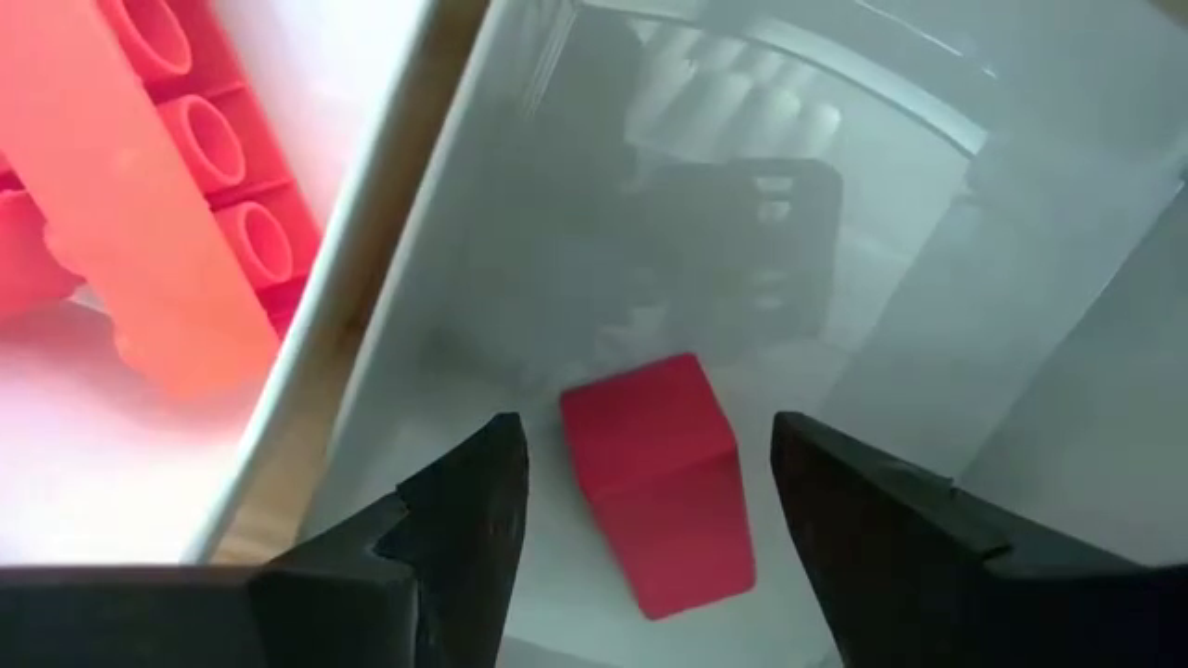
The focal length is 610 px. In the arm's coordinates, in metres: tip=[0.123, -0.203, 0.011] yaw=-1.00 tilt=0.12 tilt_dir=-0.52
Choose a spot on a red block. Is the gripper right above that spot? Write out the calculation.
Red block: pixel (650, 436)
Where the gripper would land: (651, 414)
Gap right in the picture ≈ 0.000 m
Gap up in the picture ≈ -0.004 m
Picture right, in the arm's axes = (cos(yaw), sin(yaw)) = (cos(-1.00), sin(-1.00)) = (0.540, -0.841)
Picture up, in the arm's axes = (-sin(yaw), cos(yaw)) = (0.841, 0.540)
Move = gap right · picture right + gap up · picture up = 0.000 · (0.540, -0.841) + (-0.004) · (0.841, 0.540) = (-0.003, -0.002) m
New position = tip + move = (0.123, -0.203) + (-0.003, -0.002) = (0.120, -0.205) m
Distance to move = √((-0.003)² + (-0.002)²) = 0.004 m
Lined up (within 0.02 m)? 0.004 < 0.02, so yes
